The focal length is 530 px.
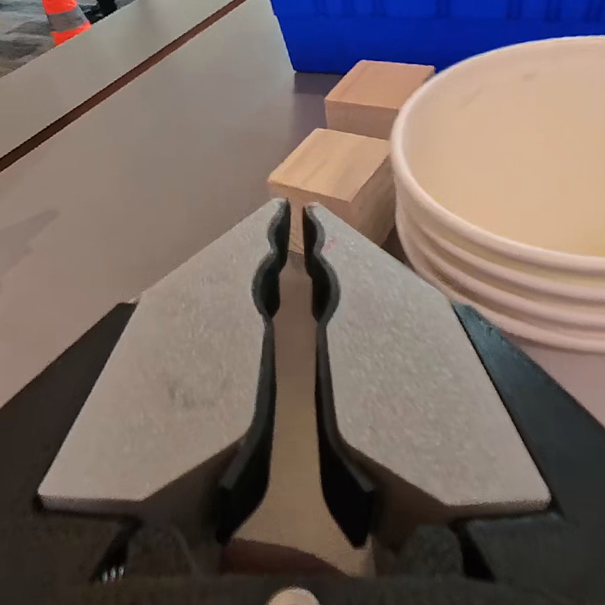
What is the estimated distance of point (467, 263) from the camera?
4.81 inches

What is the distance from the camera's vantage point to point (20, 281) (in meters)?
0.326

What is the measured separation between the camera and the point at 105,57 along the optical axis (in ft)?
1.790

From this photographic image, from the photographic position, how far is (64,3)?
1632 millimetres

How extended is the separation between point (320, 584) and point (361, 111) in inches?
11.13

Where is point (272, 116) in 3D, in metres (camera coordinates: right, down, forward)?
(-0.025, -0.149, 0.403)

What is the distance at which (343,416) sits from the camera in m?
0.077

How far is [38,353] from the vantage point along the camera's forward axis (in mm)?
284

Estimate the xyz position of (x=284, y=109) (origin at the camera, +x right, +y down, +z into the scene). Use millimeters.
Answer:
(-16, -156, 407)

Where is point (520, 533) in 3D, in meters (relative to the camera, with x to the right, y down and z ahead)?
(0.025, 0.026, 0.064)

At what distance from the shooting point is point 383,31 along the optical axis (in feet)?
1.228

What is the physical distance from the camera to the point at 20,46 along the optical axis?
2919 mm

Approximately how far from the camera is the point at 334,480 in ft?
0.260
